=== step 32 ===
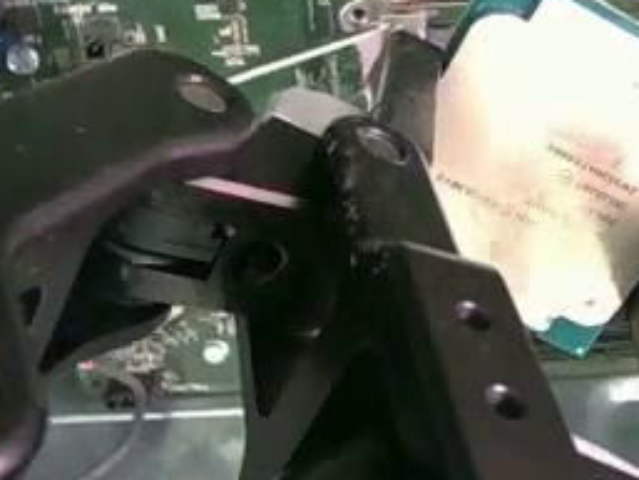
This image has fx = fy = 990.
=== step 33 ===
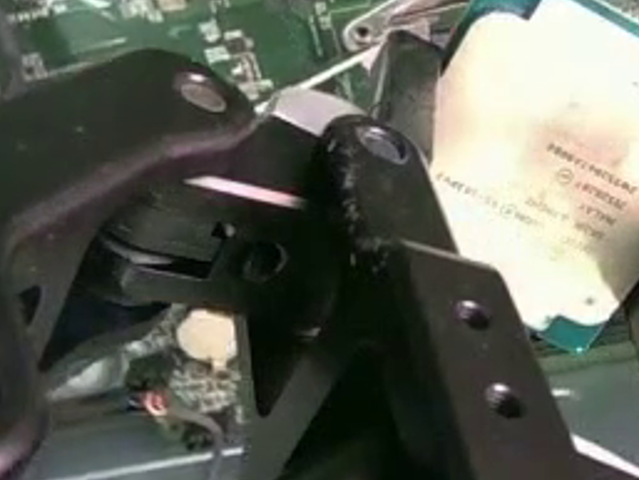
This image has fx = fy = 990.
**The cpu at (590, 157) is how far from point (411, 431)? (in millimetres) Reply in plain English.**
I get 73mm.

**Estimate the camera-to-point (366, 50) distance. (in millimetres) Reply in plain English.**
Somewhere near 258mm.

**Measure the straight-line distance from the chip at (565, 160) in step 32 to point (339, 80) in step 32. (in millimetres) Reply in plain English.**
Somewhere around 135mm.

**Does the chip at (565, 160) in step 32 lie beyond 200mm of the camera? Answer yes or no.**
No

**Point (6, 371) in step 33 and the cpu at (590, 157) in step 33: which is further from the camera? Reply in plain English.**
I think the cpu at (590, 157) in step 33.

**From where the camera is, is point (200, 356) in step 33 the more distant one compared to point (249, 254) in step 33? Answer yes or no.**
Yes

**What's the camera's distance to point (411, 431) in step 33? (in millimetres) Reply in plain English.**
It's 77mm away.

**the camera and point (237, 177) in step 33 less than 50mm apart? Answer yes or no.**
No

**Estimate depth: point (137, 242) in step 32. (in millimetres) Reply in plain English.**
Maybe 106mm.

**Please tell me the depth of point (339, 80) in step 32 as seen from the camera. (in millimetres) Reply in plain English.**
265mm.

